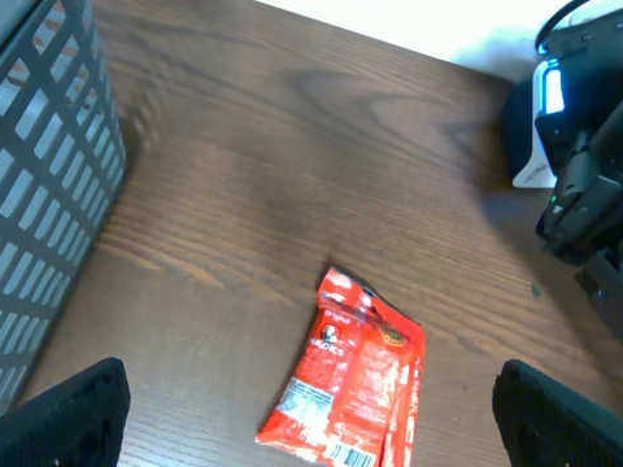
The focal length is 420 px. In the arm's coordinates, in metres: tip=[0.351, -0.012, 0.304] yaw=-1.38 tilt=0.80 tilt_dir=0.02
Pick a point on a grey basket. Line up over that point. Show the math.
Grey basket: pixel (9, 156)
Spot straight below the gripper: (244, 378)
Error right in the picture ≈ -0.128 m
Error up in the picture ≈ 0.099 m
Picture right, in the arm's axes = (cos(yaw), sin(yaw)) = (cos(-1.38), sin(-1.38)) = (0.190, -0.982)
Picture up, in the arm's axes = (-sin(yaw), cos(yaw)) = (0.982, 0.190)
Move = error right × picture right + error up × picture up = -0.128 × (0.190, -0.982) + 0.099 × (0.982, 0.190) = (0.073, 0.145) m
New position = tip + move = (0.351, -0.012) + (0.073, 0.145) = (0.424, 0.133) m
Distance to move = √(0.073² + 0.145²) = 0.162 m
Already lined up (within 0.02 m)? 0.162 ≥ 0.02, so no
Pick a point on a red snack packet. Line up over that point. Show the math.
Red snack packet: pixel (344, 417)
Spot straight below the gripper: (244, 378)
Error right in the picture ≈ 0.086 m
Error up in the picture ≈ -0.031 m
Picture right, in the arm's axes = (cos(yaw), sin(yaw)) = (cos(-1.38), sin(-1.38)) = (0.190, -0.982)
Picture up, in the arm's axes = (-sin(yaw), cos(yaw)) = (0.982, 0.190)
Move = error right × picture right + error up × picture up = 0.086 × (0.190, -0.982) + (-0.031) × (0.982, 0.190) = (-0.014, -0.090) m
New position = tip + move = (0.351, -0.012) + (-0.014, -0.090) = (0.337, -0.102) m
Distance to move = √((-0.014)² + (-0.090)²) = 0.091 m
Already lined up (within 0.02 m)? 0.091 ≥ 0.02, so no
